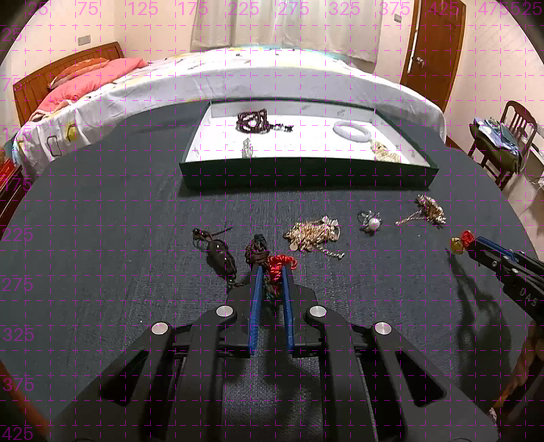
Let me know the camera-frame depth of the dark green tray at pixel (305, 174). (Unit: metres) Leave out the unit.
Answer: 0.211
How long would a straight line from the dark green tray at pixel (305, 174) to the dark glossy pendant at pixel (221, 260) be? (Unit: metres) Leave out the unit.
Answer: 0.122
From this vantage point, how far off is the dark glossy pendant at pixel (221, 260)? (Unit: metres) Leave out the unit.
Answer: 0.147
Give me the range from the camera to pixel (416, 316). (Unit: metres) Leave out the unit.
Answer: 0.127
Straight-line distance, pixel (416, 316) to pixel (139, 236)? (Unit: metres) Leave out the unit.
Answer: 0.253
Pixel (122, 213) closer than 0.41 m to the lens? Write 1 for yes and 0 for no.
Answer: 1
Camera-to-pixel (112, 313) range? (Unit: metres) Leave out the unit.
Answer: 0.117
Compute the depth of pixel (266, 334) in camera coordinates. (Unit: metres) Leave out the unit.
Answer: 0.123
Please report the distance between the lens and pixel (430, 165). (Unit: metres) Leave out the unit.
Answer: 0.233
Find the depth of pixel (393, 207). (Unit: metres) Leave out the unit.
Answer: 0.208
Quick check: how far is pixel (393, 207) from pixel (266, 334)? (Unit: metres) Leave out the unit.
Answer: 0.187
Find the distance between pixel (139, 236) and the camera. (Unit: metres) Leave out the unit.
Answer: 0.168
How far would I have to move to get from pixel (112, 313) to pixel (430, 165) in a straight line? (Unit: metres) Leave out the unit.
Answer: 0.404
